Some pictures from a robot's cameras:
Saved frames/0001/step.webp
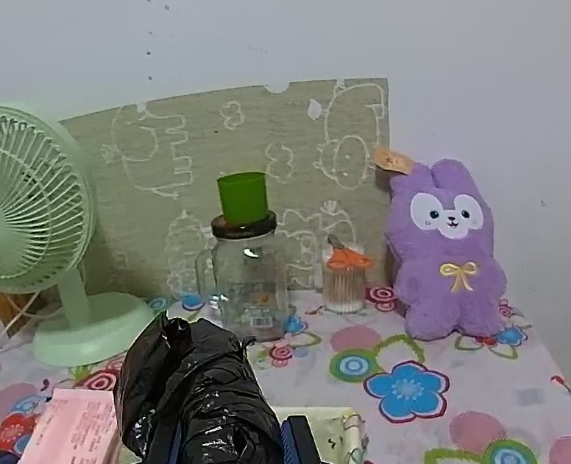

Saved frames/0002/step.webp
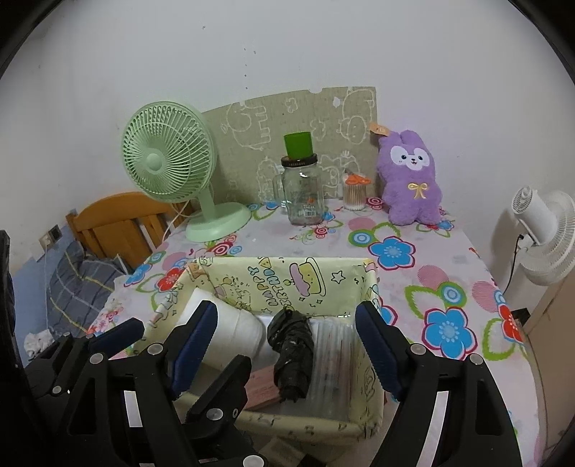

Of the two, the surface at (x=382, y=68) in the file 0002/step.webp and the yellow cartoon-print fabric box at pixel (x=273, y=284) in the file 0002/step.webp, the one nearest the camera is the yellow cartoon-print fabric box at pixel (x=273, y=284) in the file 0002/step.webp.
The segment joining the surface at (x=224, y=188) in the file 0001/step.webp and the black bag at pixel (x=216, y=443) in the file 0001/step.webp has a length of 394 mm.
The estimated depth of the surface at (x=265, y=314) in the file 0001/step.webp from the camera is 496 mm.
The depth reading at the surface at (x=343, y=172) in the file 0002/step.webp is 517 mm.
